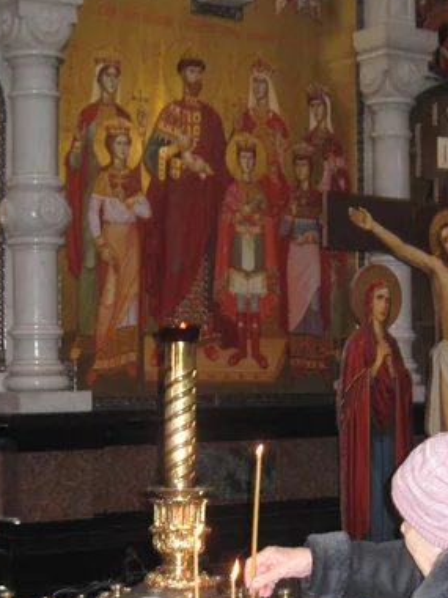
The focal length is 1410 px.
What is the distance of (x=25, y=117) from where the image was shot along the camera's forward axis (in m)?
7.19

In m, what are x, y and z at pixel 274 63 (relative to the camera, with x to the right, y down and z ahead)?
(0.30, -1.37, 8.40)

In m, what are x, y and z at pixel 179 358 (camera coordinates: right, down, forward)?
(-0.09, 0.13, 2.99)

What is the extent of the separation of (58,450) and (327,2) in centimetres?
340

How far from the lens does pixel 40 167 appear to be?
7.16 meters

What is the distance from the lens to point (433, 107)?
9203mm

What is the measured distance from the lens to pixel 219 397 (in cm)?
794

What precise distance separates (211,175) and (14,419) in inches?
76.6

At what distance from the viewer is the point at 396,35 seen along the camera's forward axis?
8.49m

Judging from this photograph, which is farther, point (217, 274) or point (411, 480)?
point (217, 274)

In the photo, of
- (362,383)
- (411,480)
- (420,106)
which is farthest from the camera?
(420,106)

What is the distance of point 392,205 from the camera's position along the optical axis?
7.56 m

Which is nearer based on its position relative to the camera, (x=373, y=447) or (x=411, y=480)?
(x=411, y=480)

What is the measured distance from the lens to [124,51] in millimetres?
7797

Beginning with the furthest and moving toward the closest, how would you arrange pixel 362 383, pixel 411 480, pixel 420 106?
1. pixel 420 106
2. pixel 362 383
3. pixel 411 480

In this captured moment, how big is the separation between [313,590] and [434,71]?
681cm

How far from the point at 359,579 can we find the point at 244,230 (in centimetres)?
537

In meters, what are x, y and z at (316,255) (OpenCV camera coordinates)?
(0.55, -0.25, 8.39)

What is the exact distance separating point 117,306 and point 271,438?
1.19m

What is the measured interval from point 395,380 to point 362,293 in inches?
21.3

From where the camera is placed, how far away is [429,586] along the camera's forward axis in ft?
6.92

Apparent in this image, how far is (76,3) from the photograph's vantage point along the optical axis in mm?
7319
